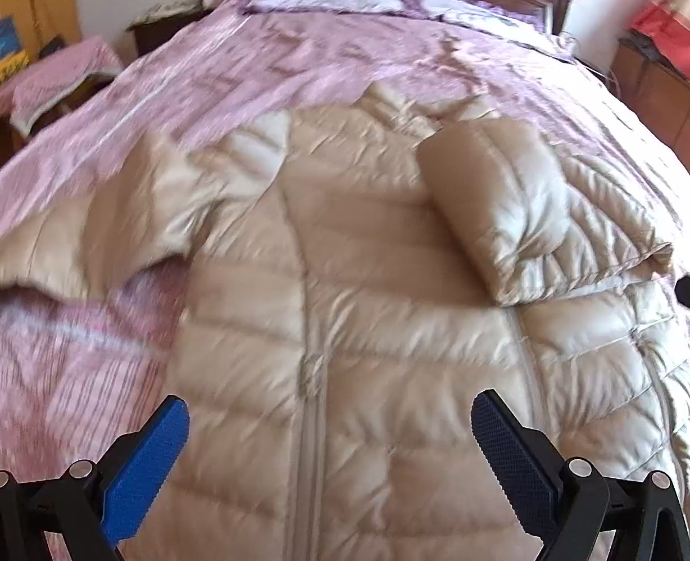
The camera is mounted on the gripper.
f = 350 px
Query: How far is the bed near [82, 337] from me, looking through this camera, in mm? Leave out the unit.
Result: 191
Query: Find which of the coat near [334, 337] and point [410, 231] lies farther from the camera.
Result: point [410, 231]
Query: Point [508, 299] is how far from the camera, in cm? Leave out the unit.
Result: 20.9
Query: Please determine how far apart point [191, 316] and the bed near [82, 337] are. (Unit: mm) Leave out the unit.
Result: 95
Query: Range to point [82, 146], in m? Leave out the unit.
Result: 0.377
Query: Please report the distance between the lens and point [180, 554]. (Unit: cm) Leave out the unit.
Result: 10.7
